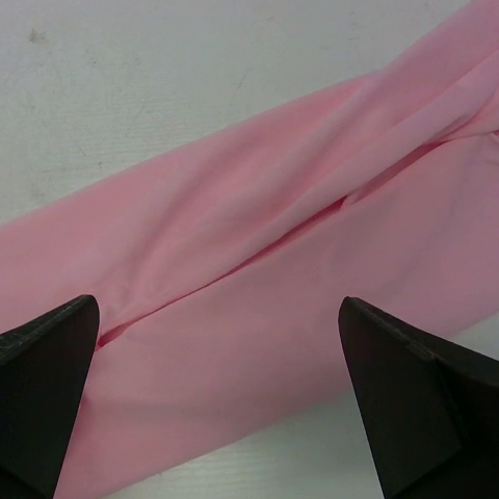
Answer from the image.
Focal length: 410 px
**What is the depth gap between the gripper fingertips and the pink cloth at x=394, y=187, along the approach direction only? Use mm.**
Close to 146 millimeters.

**does the gripper need to shift right to line up with the pink cloth
(Y/N)**
Y.

